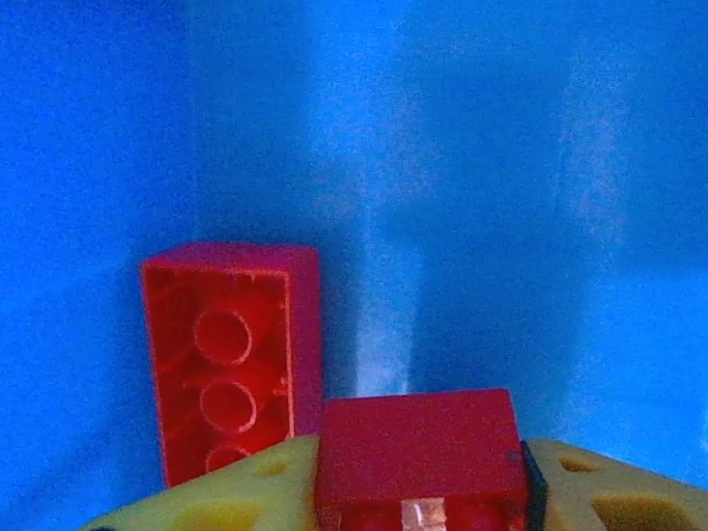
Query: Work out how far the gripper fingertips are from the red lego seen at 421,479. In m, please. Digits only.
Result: 0.013
